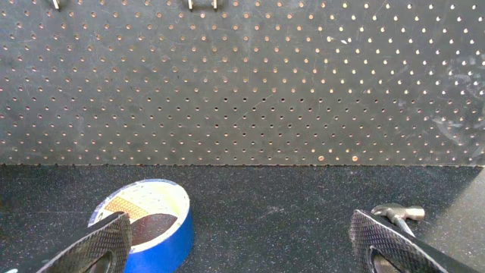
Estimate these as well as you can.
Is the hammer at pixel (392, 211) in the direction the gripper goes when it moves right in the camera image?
yes

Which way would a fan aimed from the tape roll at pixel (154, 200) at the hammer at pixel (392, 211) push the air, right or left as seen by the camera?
right

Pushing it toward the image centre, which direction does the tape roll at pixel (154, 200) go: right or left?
right

